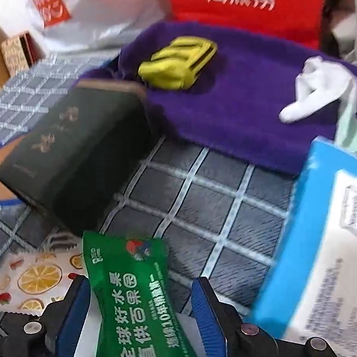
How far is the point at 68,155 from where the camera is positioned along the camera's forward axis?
14.7 centimetres

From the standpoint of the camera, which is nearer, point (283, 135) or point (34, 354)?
point (34, 354)

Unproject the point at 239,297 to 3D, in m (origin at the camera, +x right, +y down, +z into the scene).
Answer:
(0.043, 0.077, 0.144)

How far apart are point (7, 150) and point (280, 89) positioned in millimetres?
341

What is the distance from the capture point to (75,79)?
0.324 m

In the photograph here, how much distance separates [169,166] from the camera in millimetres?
209

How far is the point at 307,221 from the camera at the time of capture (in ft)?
0.370

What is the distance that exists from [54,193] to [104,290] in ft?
0.220

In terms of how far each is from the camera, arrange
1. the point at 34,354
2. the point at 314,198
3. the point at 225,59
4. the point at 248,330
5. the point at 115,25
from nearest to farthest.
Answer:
the point at 34,354 → the point at 248,330 → the point at 314,198 → the point at 225,59 → the point at 115,25

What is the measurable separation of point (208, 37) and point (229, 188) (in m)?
0.244

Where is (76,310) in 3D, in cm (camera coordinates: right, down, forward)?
(-3.9, 5.0, 7.8)

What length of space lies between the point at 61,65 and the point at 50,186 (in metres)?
0.329

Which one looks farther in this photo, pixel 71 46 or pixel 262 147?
pixel 71 46

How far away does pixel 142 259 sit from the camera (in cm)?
14.0

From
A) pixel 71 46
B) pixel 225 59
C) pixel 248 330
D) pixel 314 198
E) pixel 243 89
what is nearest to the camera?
pixel 248 330

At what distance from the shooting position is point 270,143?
174 mm

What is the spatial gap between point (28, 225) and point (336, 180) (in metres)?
0.243

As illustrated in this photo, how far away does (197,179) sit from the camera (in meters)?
0.198

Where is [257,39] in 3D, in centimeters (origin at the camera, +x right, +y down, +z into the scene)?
(11.5, -19.5, 28.7)

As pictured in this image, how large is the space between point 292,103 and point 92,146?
0.215 metres

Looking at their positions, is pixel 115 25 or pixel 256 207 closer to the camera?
pixel 256 207

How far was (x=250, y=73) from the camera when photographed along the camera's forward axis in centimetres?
27.8

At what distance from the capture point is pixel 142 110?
0.620ft
